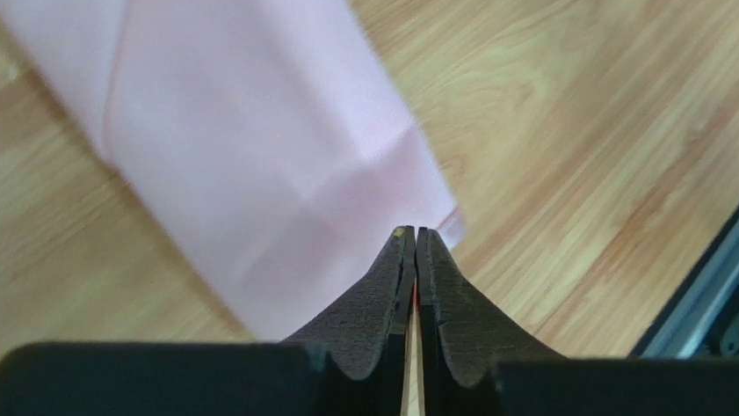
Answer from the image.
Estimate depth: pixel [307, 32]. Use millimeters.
Approximately 180mm.
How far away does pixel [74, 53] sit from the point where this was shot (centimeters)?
Approximately 15.5cm.
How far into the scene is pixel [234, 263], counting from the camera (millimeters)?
Approximately 186mm.
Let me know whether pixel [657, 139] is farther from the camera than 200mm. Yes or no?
Yes.
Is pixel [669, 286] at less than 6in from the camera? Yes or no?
No.
